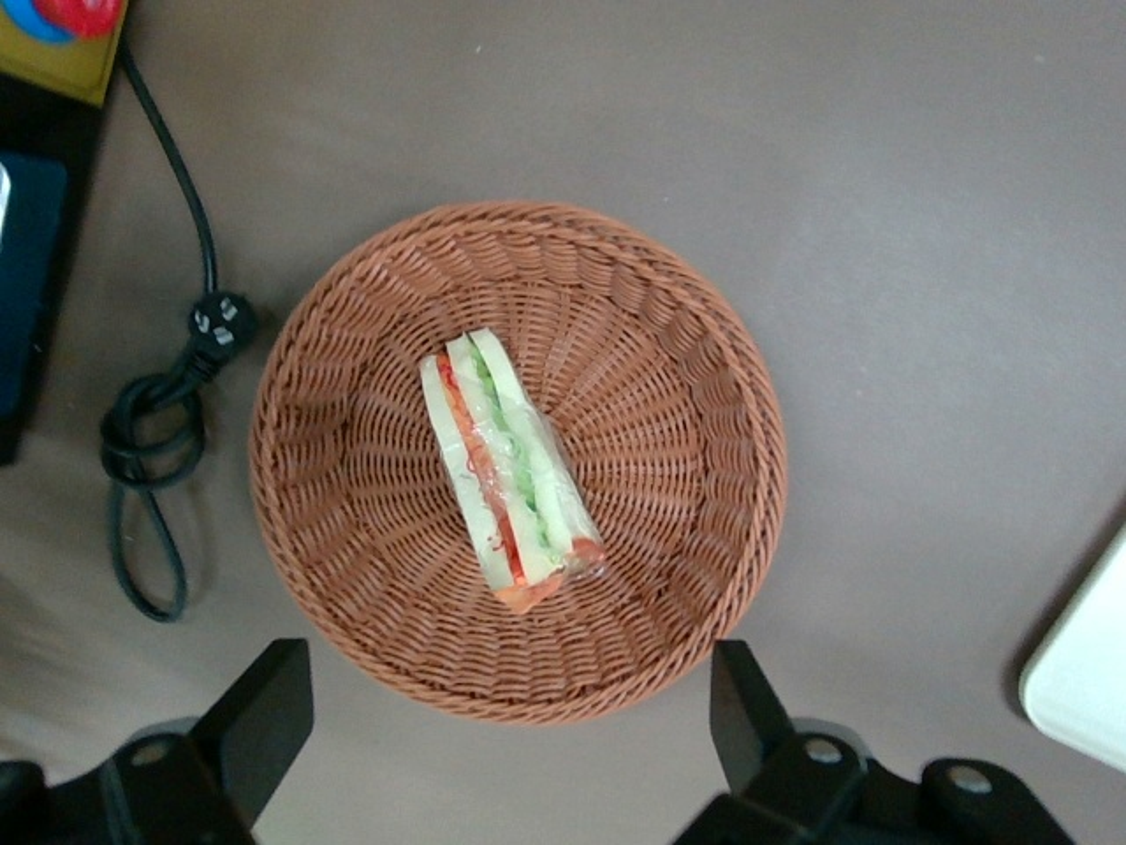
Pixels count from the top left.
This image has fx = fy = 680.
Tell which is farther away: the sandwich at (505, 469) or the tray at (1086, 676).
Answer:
That would be the tray.
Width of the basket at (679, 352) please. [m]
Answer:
I'd estimate 0.288 m.
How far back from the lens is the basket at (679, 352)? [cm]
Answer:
Looks like 38.1 cm.
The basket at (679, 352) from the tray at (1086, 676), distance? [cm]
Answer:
About 32.9 cm.
